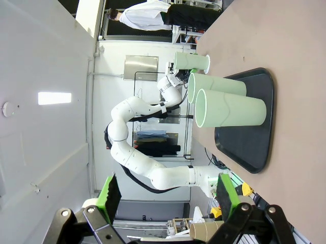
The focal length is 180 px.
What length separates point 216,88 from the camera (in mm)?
474

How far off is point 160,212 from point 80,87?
352.4cm

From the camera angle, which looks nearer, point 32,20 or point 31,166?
point 32,20

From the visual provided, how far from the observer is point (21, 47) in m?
1.53

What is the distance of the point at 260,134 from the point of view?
41.1 cm

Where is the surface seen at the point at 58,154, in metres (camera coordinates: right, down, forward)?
(-1.813, 0.480, 2.755)

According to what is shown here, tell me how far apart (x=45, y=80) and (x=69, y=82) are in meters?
0.83

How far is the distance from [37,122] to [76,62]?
5.275 ft

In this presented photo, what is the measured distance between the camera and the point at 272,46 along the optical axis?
1.155 feet

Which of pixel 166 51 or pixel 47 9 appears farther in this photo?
pixel 166 51

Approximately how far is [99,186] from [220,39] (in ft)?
14.72

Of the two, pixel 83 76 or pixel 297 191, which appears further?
pixel 83 76

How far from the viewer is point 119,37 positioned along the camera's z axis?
4207 mm

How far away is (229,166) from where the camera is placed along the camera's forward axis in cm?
58.8

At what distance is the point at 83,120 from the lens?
12.611 ft

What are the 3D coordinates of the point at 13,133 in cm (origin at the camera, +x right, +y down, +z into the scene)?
(-172.0, 7.2, 158.4)

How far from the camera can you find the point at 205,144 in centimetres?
87.1

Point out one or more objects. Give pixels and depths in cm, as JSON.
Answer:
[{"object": "distant tray", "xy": [244, 144], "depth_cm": 49.2}]
